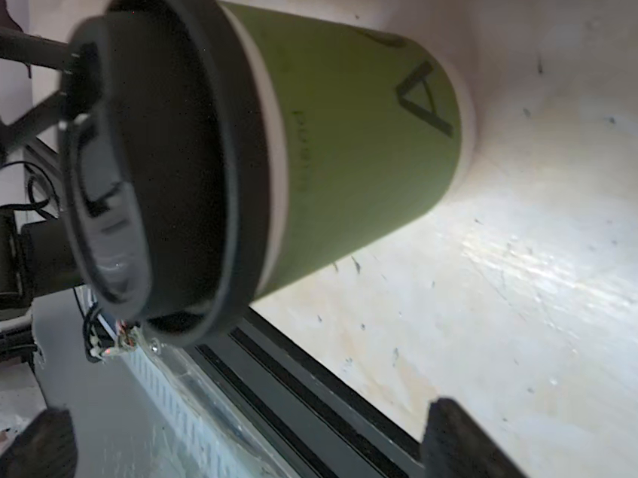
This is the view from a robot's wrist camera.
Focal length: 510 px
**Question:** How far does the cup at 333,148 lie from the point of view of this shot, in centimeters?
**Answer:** Depth: 12.1 cm.

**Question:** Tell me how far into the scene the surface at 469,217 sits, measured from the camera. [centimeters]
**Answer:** 18.9 cm from the camera.

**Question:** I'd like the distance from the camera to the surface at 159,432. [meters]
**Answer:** Roughly 0.427 m from the viewpoint.

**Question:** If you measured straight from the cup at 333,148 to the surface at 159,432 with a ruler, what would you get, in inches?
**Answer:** roughly 14.6 in

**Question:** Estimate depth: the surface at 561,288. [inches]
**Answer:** Close to 6.8 in.

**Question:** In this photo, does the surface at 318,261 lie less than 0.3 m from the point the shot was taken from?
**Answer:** yes

